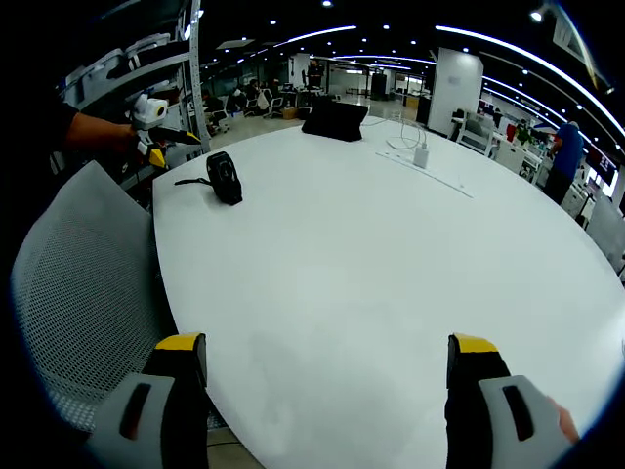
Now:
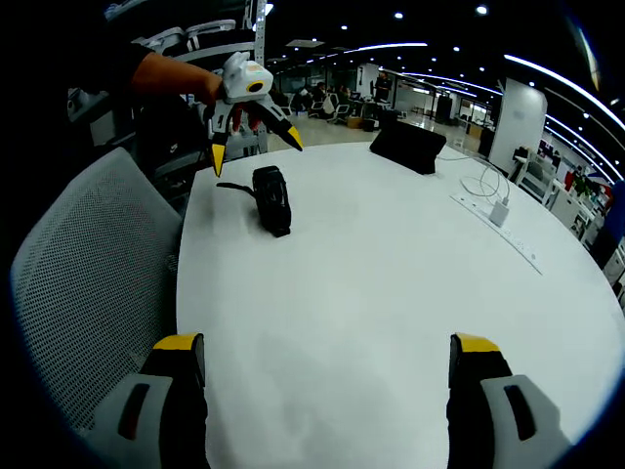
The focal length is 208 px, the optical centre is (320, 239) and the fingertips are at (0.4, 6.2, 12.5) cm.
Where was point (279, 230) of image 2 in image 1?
[233, 199]
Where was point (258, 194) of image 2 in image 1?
[213, 174]
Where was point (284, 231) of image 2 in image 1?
[238, 198]
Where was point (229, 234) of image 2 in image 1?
[194, 213]
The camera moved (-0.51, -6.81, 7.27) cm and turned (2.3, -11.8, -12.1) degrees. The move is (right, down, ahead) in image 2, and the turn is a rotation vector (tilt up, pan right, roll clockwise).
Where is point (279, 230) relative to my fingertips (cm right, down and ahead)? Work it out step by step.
In image 1: (233, 199)
Lens distortion: too large to triangulate
Estimated depth ~ 30.2 cm
Right of the camera = (x - centre x) * depth / focal length = (279 - 320) * 30.2 / 208 = -6.0 cm
Down from the camera = (y - centre y) * depth / focal length = (230 - 239) * 30.2 / 208 = -1.3 cm
From the fingertips = (right, down, depth) - fingertips = (-6.0, -1.3, 30.2) - (0.4, 6.2, 12.5) = (-6.4, -7.5, 17.7) cm
Between the fingers? no
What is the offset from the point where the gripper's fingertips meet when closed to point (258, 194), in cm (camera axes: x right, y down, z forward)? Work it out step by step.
In image 1: (213, 174)
Lens distortion: too large to triangulate
Estimated depth ~ 29.0 cm
Right of the camera ~ -9.1 cm
Down from the camera ~ -6.6 cm
From the fingertips = (right, down, depth) - fingertips = (-9.1, -6.6, 29.0) - (0.4, 6.2, 12.5) = (-9.5, -12.8, 16.5) cm
Between the fingers? no
